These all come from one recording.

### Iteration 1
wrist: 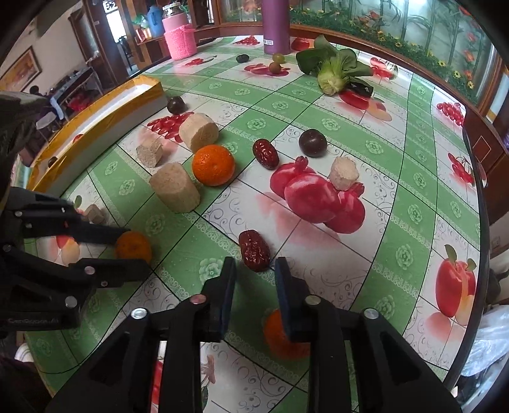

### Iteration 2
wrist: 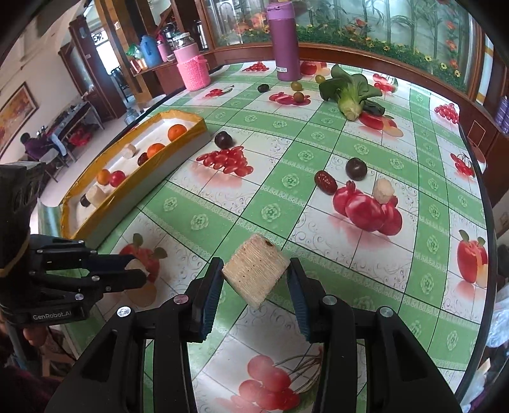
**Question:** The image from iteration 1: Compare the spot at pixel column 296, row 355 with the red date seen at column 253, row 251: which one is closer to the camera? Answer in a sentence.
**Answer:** For the spot at pixel column 296, row 355 versus the red date seen at column 253, row 251, closer to the camera is the spot at pixel column 296, row 355.

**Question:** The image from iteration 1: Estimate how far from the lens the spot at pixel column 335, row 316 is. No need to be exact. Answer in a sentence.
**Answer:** Measured from the camera, the spot at pixel column 335, row 316 is 6 cm away.

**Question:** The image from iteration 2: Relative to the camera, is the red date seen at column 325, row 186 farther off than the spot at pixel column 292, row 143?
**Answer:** no

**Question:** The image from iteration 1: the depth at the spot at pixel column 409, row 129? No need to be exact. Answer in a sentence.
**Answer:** The spot at pixel column 409, row 129 has a depth from the camera of 20 cm.

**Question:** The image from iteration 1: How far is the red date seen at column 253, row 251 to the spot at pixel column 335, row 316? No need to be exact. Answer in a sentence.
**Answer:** The distance separating the red date seen at column 253, row 251 and the spot at pixel column 335, row 316 is roughly 7 cm.

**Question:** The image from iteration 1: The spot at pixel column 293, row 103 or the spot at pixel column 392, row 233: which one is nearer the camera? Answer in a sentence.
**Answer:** The spot at pixel column 293, row 103 and the spot at pixel column 392, row 233 differ in depth, and the closer of them is the spot at pixel column 392, row 233.

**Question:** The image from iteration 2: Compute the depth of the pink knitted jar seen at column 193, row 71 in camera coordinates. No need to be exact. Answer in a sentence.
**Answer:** The pink knitted jar seen at column 193, row 71 lies at roughly 42 cm from the camera.

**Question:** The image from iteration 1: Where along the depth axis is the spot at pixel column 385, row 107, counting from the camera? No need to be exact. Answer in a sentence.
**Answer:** The spot at pixel column 385, row 107 has a depth from the camera of 23 cm.

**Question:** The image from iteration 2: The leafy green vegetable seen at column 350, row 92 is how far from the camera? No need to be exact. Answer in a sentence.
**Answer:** Measured from the camera, the leafy green vegetable seen at column 350, row 92 is 26 cm away.

